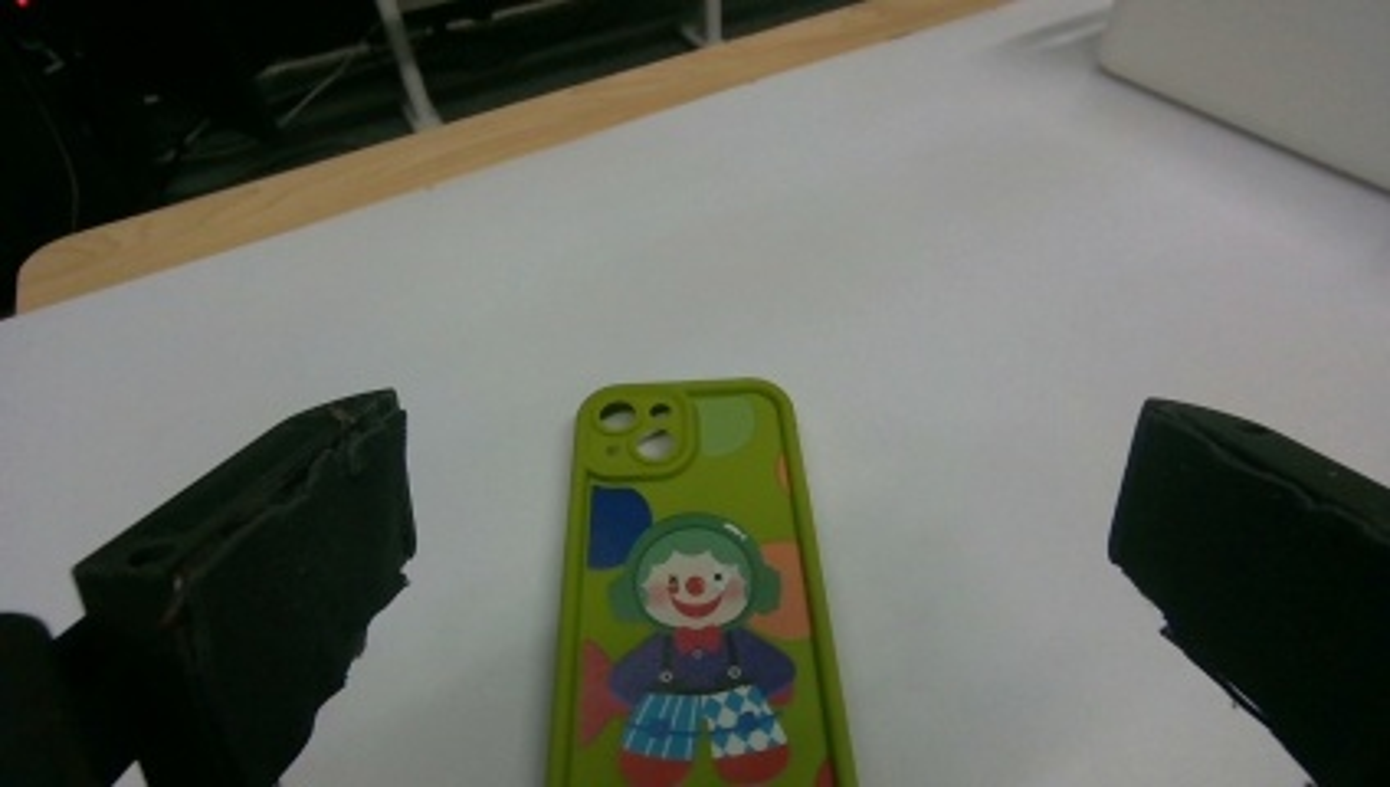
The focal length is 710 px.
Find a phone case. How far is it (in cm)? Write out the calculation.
Position in the image: (696, 677)
Edge pixels: (565, 583), (821, 583)
Size in pixels = 821 - 565 = 256 px
Real size ≈ 7.3 cm
Distance from the camera = focal length × real size / size in pixels = 710 × 7.3 / 256 = 20.2 cm
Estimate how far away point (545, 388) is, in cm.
27.0
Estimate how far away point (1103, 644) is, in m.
0.201
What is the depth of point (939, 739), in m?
0.186
